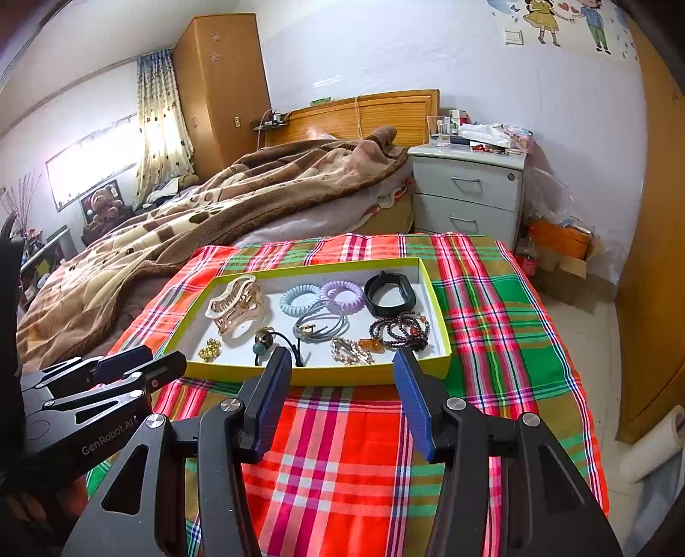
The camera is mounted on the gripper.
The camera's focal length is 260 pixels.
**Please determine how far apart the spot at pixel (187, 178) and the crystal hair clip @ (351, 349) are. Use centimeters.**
about 248.8 cm

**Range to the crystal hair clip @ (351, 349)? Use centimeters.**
about 24.4 cm

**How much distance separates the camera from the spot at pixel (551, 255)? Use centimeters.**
about 79.4 cm

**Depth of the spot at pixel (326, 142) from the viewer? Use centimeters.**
about 125.8 cm

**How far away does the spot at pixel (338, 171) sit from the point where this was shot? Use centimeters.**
about 100.0 cm

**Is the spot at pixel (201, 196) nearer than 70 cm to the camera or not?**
nope

